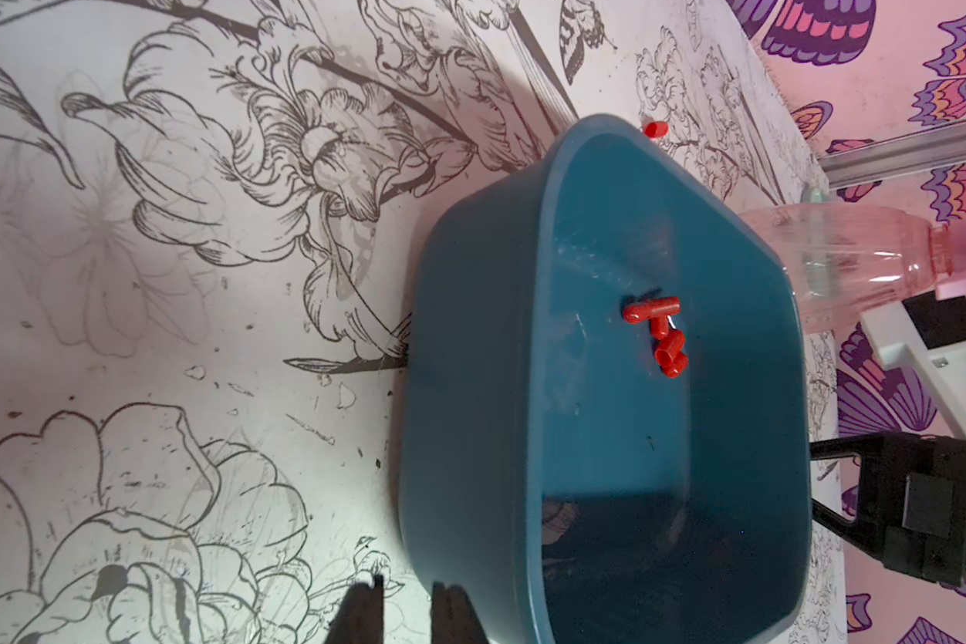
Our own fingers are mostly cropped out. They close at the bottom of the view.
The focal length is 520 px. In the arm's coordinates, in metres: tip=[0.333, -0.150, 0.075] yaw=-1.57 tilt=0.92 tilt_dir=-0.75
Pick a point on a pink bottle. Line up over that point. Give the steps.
Pink bottle: at (865, 255)
Where the gripper would land: (251, 542)
Offset right in the image ≈ 0.337 m
Offset up in the image ≈ 0.117 m
Image right, in the arm's axes = (cos(yaw), sin(yaw)) = (cos(-1.57), sin(-1.57)) = (0.001, -1.000)
Image up, in the arm's axes = (-sin(yaw), cos(yaw)) = (1.000, 0.001)
Move = offset right · image right + offset up · image up = 0.337 · (0.001, -1.000) + 0.117 · (1.000, 0.001) = (0.117, -0.337) m
Target = tip + move = (0.333, -0.150) + (0.117, -0.337) = (0.450, -0.487) m
Distance to move = √(0.117² + (-0.337)²) = 0.357 m
Lined up already (within 0.02 m)? 0.357 ≥ 0.02, so no
